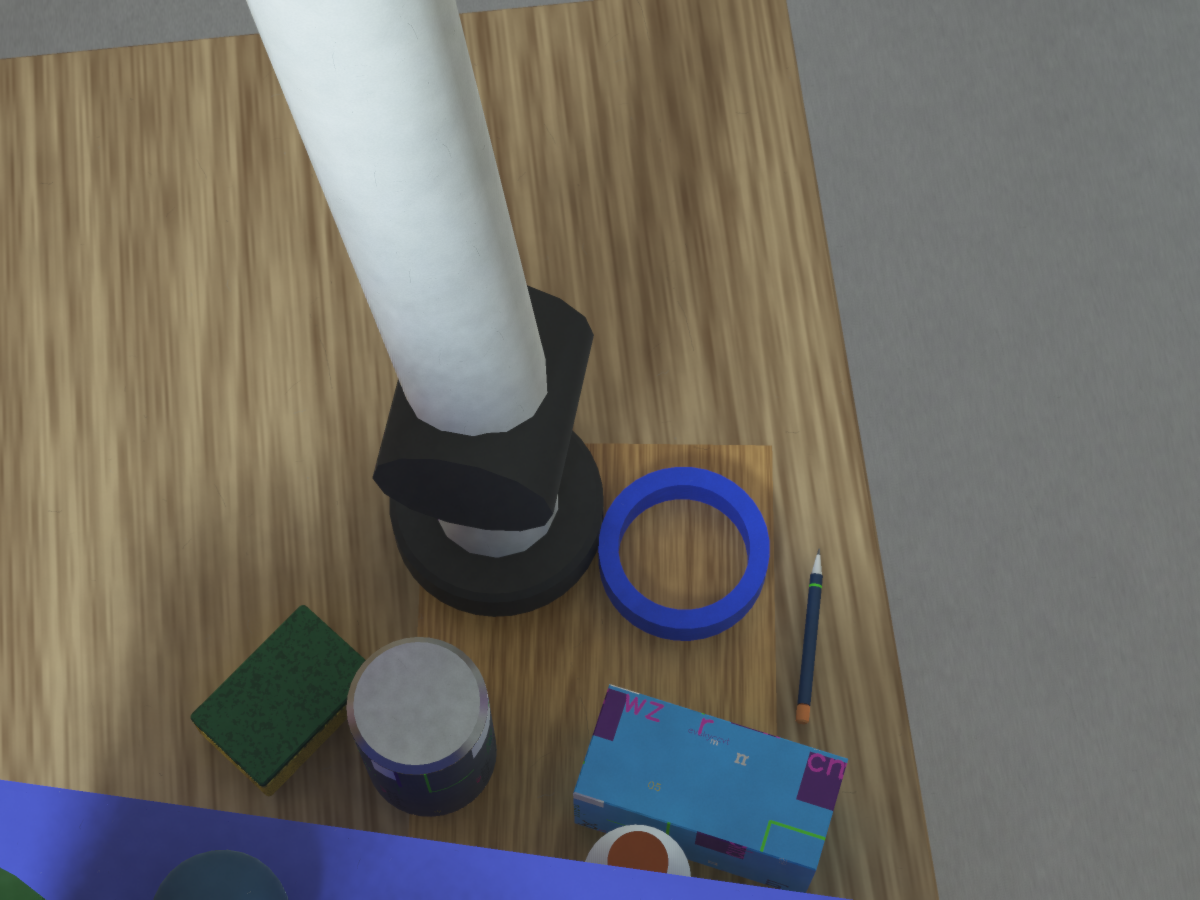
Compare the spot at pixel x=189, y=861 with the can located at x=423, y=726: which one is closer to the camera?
The spot at pixel x=189, y=861
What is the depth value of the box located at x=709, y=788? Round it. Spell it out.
One hundred eighteen centimetres
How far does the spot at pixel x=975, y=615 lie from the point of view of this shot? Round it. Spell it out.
Two hundred nine centimetres
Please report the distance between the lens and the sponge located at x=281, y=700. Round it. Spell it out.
One hundred twenty-five centimetres
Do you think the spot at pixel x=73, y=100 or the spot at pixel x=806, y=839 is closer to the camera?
The spot at pixel x=806, y=839
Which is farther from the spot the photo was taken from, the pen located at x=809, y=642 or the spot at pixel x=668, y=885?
The pen located at x=809, y=642
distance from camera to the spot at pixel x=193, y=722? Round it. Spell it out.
One hundred twenty-five centimetres
